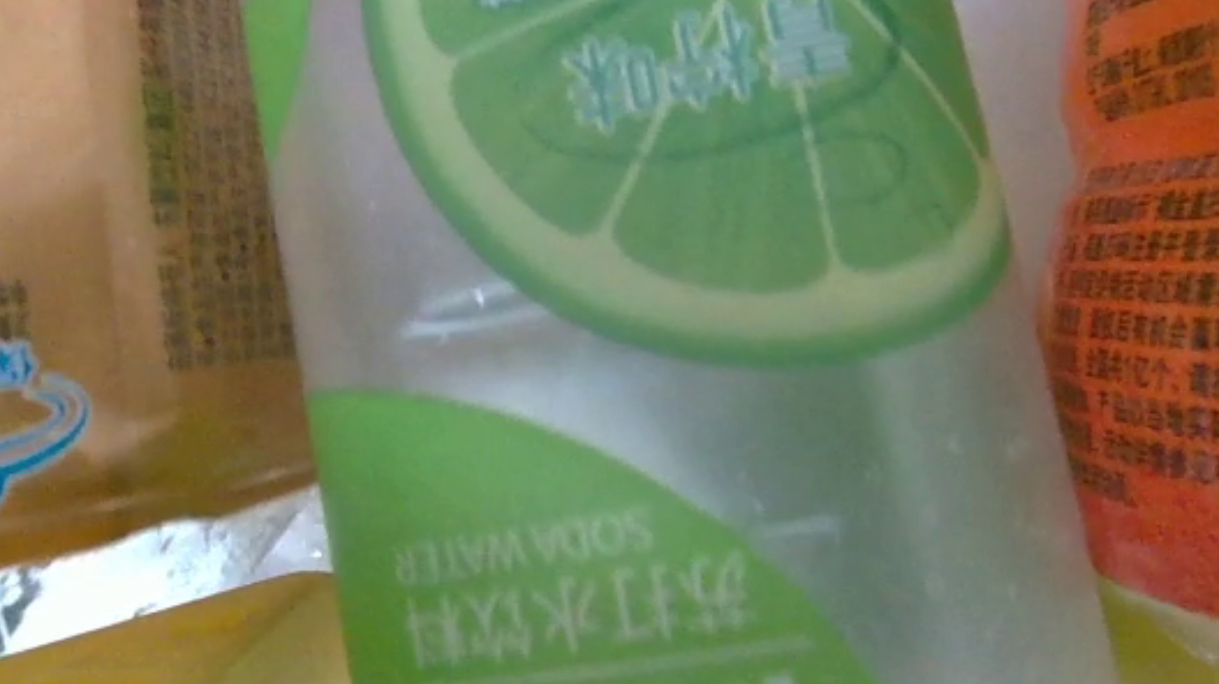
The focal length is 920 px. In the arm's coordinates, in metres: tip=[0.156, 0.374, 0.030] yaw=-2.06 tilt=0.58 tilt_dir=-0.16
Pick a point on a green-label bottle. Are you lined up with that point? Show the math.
Green-label bottle: pixel (648, 317)
Where the gripper would land: (713, 617)
Error right in the image ≈ 0.003 m
Error up in the image ≈ 0.030 m
Image right, in the arm's axes = (cos(yaw), sin(yaw)) = (cos(-2.06), sin(-2.06)) = (-0.470, -0.883)
Image up, in the arm's axes = (-sin(yaw), cos(yaw)) = (0.883, -0.470)
Move = error right * image right + error up * image up = 0.003 * (-0.470, -0.883) + 0.030 * (0.883, -0.470) = (0.025, -0.017) m
Target = tip + move = (0.156, 0.374) + (0.025, -0.017) = (0.181, 0.357) m
Length of the move = sqrt(0.025^2 + (-0.017)^2) = 0.030 m
Lined up (within 0.02 m)? 0.030 >= 0.02, so no
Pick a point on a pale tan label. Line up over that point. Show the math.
Pale tan label: pixel (82, 179)
Where the gripper would land: (713, 617)
Error right in the image ≈ -0.044 m
Error up in the image ≈ 0.042 m
Image right, in the arm's axes = (cos(yaw), sin(yaw)) = (cos(-2.06), sin(-2.06)) = (-0.470, -0.883)
Image up, in the arm's axes = (-sin(yaw), cos(yaw)) = (0.883, -0.470)
Move = error right * image right + error up * image up = -0.044 * (-0.470, -0.883) + 0.042 * (0.883, -0.470) = (0.058, 0.019) m
Target = tip + move = (0.156, 0.374) + (0.058, 0.019) = (0.214, 0.393) m
Length of the move = sqrt(0.058^2 + 0.019^2) = 0.061 m
Lined up before moving (within 0.02 m)? 0.061 >= 0.02, so no
